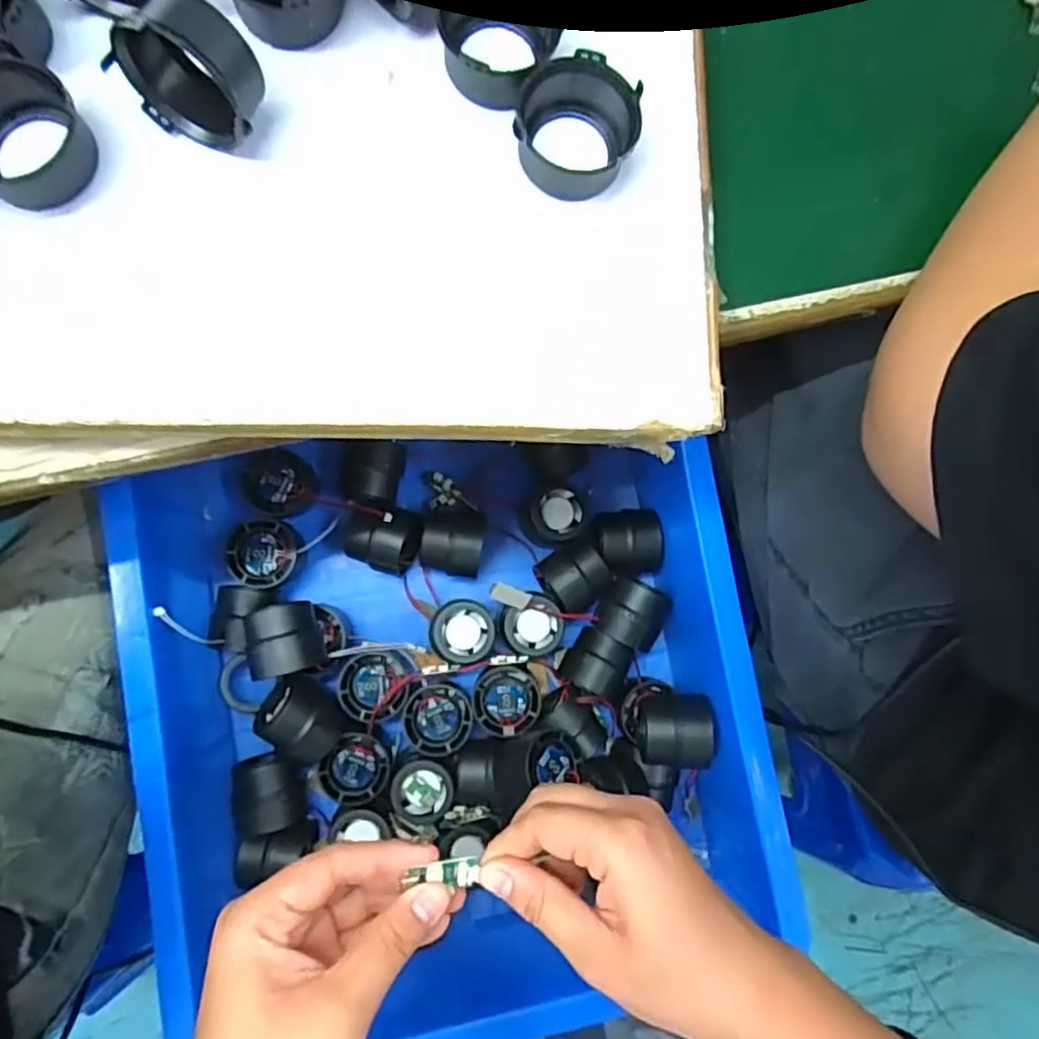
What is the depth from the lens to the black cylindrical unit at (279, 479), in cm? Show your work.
Opposite edges: (240, 483), (318, 483)
True span across the line of sight ~ 6.2 cm
Apparent span = 318 - 240 = 78 px
Focal length ~ 660 px
Distance = focal length * true span / apparent span = 660 * 6.2 / 78 = 52.5 cm
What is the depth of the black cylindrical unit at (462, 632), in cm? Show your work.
Opposite edges: (428, 633), (496, 633)
True span across the line of sight ~ 5.4 cm
Apparent span = 496 - 428 = 68 px
Distance = focal length * true span / apparent span = 660 * 5.4 / 68 = 52.4 cm
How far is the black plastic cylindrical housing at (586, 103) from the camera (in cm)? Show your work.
Opposite edges: (577, 50), (577, 200)
True span across the line of sight ~ 6.7 cm
Apparent span = 200 - 50 = 150 px
Distance = focal length * true span / apparent span = 660 * 6.7 / 150 = 29.5 cm
